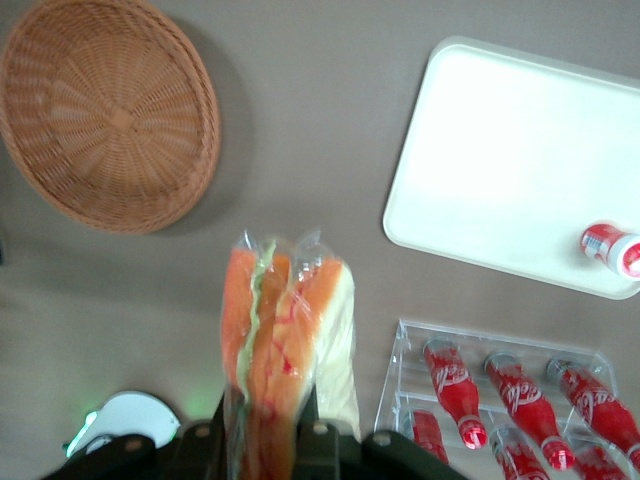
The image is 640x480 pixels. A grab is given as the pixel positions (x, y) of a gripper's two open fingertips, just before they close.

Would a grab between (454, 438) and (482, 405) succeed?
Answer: Yes

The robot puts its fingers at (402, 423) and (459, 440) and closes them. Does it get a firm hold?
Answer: No

